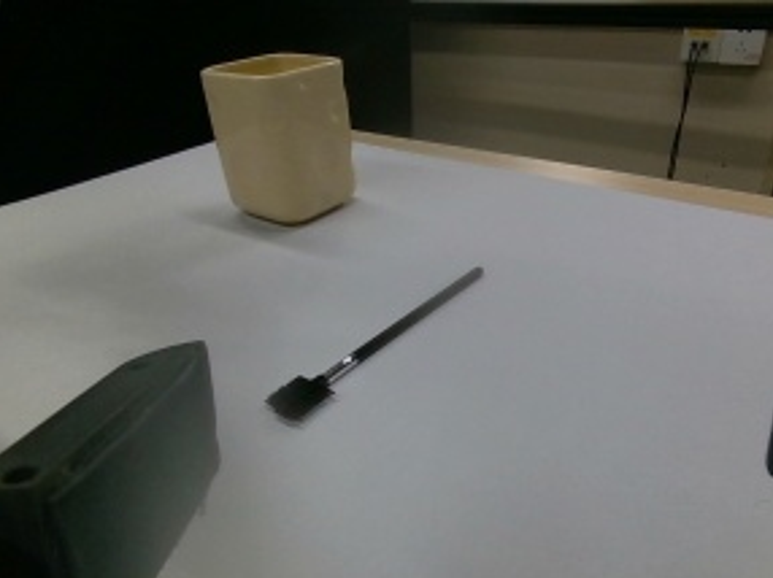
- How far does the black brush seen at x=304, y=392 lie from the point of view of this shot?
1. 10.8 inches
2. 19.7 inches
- 1. 10.8 inches
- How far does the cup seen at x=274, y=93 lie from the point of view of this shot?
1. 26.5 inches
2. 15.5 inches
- 2. 15.5 inches
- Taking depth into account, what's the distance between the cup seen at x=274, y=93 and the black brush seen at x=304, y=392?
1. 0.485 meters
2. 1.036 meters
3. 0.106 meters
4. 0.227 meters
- 4. 0.227 meters
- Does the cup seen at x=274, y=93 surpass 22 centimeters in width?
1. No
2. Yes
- 1. No
